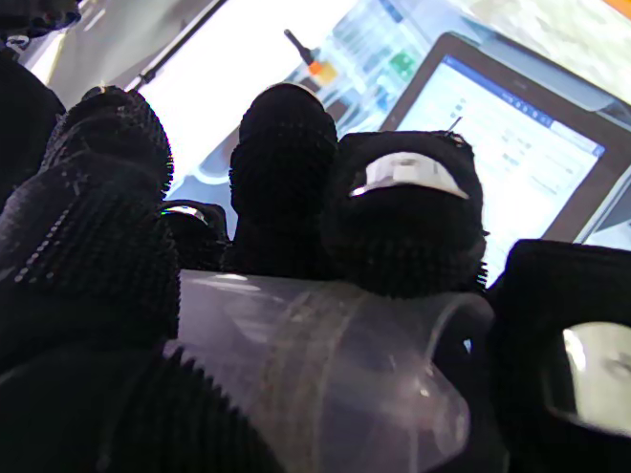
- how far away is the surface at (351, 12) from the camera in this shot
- 1053 mm.
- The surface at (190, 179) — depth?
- 1180 mm.
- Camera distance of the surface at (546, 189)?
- 731 mm.
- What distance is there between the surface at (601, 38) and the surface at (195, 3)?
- 1376 mm.
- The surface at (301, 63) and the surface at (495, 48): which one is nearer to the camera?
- The surface at (495, 48).
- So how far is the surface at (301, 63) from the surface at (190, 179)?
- 360 mm.
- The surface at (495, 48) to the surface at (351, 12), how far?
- 333 mm.
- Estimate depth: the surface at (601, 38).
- 474 mm.
